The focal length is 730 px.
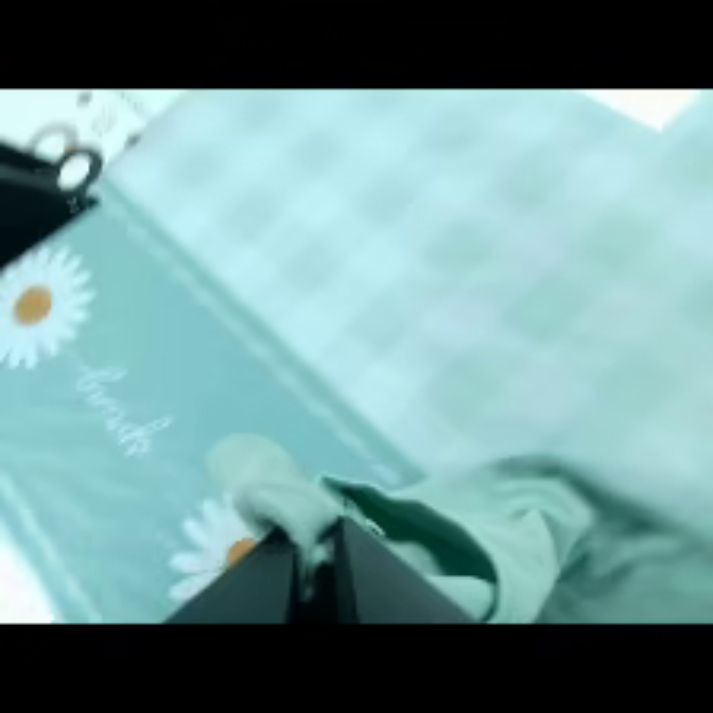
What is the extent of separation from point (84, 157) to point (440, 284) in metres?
0.40

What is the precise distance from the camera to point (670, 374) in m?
0.47

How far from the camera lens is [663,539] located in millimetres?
426

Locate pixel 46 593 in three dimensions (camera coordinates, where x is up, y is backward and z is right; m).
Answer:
(-0.149, -0.549, -0.198)

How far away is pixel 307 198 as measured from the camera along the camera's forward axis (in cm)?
61.5

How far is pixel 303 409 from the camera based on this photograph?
0.54 m

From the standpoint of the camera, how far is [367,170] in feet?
1.97

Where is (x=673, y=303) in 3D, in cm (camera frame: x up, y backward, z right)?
(6.0, -47.9, 23.8)

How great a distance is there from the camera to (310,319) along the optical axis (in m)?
0.57

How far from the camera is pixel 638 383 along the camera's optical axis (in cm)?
47.0

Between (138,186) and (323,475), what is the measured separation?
35.3 cm

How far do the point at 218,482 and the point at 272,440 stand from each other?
0.05 meters

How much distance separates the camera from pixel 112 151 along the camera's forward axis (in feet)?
2.35

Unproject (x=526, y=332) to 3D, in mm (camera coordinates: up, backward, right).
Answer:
(44, -508, 151)

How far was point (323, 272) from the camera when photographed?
58.4 cm

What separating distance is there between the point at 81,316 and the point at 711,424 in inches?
19.73

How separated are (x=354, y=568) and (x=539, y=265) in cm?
41.8

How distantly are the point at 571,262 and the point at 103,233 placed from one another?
1.364 feet
